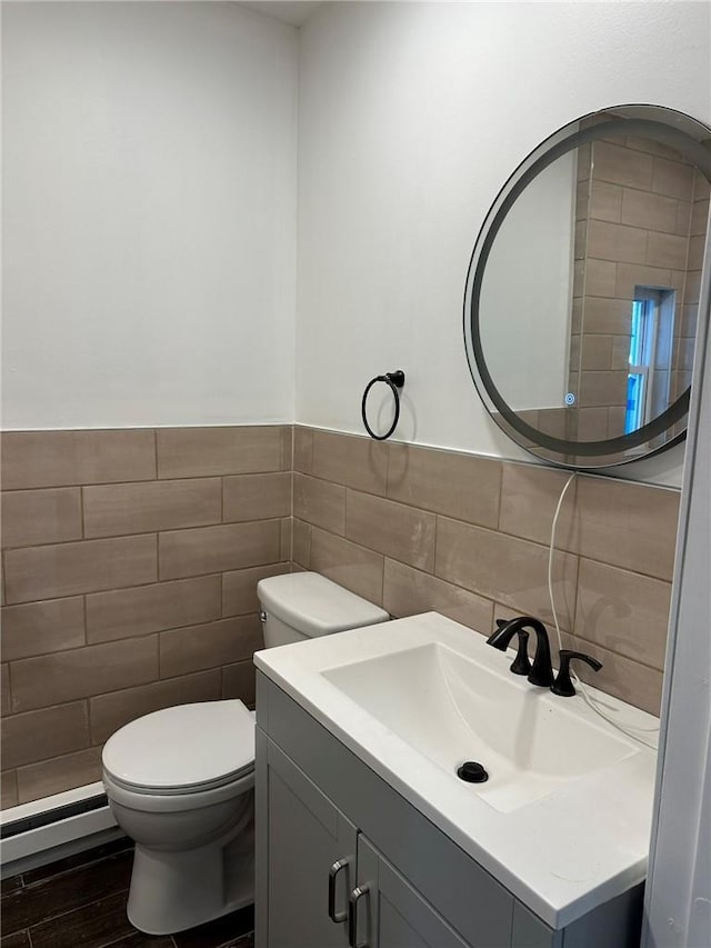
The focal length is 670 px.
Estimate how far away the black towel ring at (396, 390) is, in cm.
181.5
